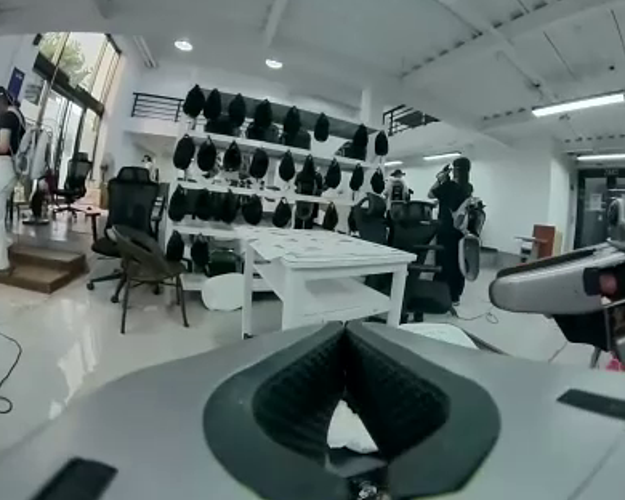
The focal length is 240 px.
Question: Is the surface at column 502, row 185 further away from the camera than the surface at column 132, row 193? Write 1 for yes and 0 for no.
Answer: 1

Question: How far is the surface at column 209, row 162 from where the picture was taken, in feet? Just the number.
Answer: 5.8

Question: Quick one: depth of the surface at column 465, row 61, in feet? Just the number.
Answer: 5.6

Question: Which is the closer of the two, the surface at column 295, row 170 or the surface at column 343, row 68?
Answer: surface at column 295, row 170

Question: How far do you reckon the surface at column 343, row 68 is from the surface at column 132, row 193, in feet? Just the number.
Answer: 8.9

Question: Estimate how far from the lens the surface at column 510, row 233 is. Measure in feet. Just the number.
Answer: 12.2

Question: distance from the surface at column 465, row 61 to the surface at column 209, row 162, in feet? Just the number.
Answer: 8.8

